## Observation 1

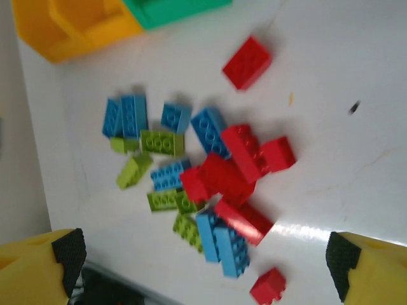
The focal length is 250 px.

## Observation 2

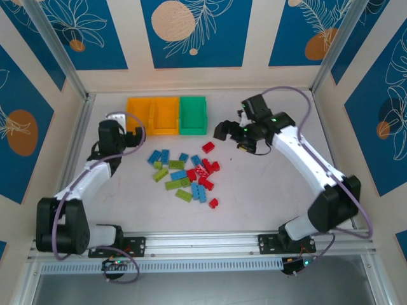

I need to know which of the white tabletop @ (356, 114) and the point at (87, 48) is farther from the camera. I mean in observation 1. point at (87, 48)
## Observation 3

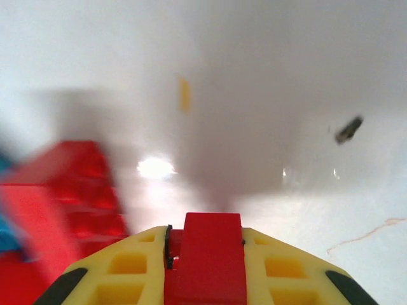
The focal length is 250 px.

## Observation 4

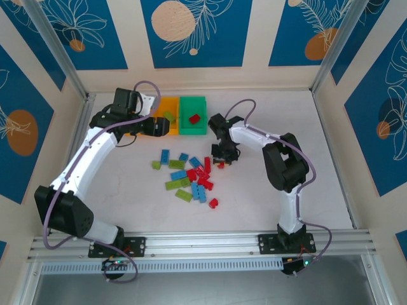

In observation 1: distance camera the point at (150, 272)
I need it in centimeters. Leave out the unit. 44.2
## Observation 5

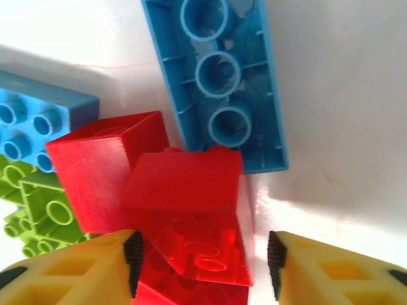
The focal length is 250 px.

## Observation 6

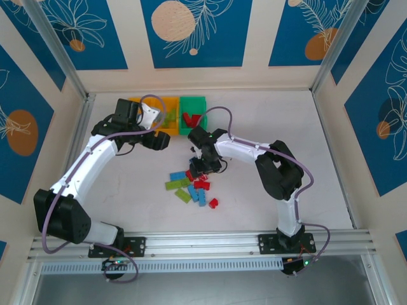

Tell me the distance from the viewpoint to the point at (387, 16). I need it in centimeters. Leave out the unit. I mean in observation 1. 20.3
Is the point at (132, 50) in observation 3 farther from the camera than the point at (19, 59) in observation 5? Nope.
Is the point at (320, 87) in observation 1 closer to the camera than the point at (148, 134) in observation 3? Nope.
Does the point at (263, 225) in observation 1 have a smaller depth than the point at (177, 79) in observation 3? Nope.
